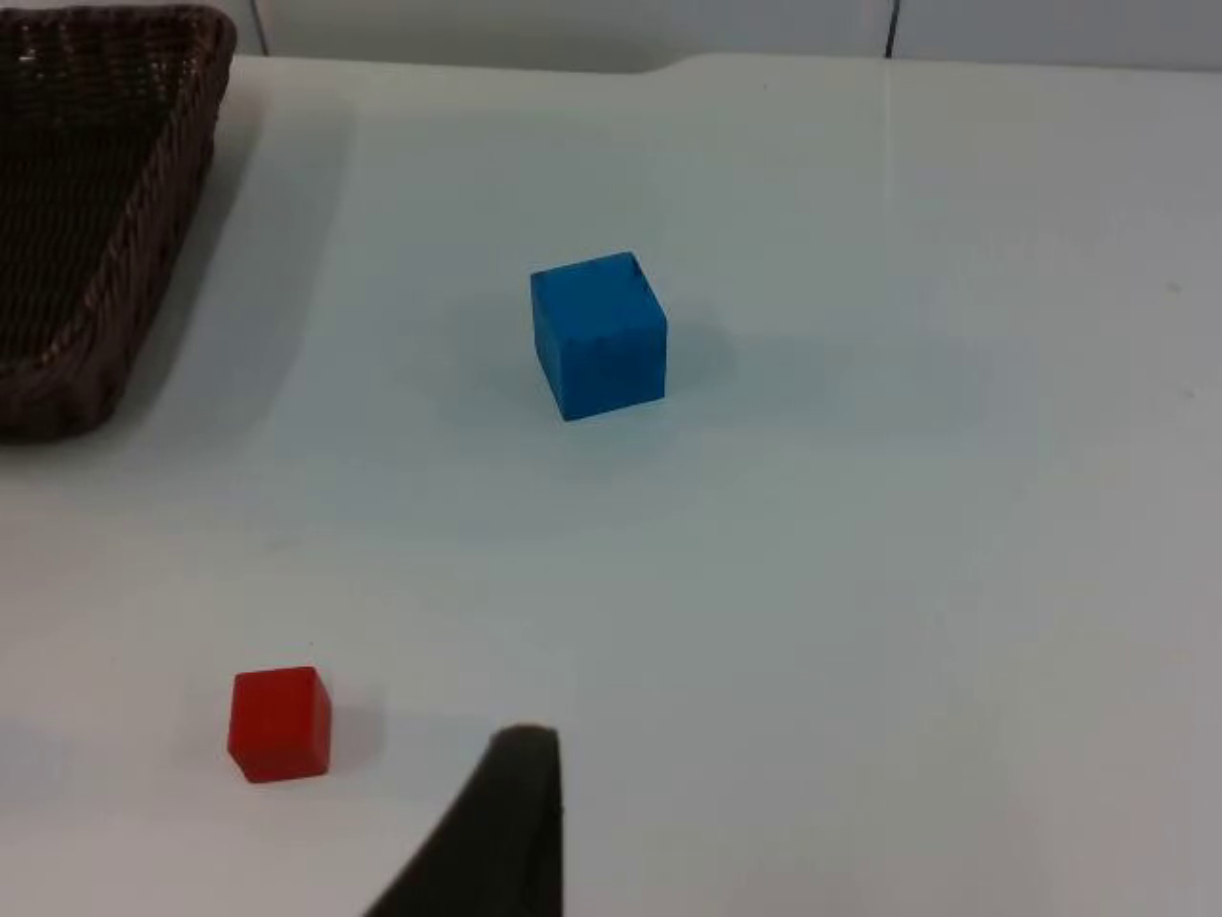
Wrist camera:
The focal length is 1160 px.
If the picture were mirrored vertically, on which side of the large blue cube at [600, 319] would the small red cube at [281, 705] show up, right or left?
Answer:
left
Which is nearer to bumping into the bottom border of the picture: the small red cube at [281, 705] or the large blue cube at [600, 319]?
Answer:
the small red cube
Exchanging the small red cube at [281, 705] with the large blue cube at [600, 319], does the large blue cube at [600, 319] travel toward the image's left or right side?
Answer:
left
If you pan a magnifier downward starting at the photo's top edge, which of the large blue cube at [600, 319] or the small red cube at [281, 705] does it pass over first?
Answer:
the large blue cube
